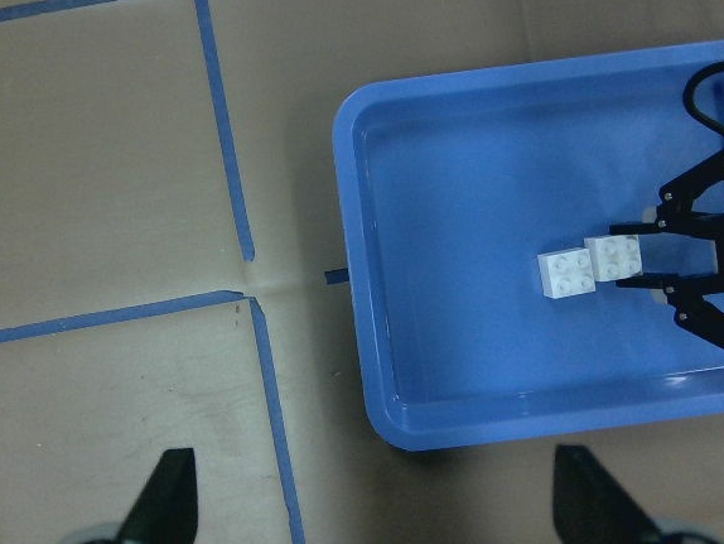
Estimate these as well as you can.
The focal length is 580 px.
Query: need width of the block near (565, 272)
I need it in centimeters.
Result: About 3.6 cm.
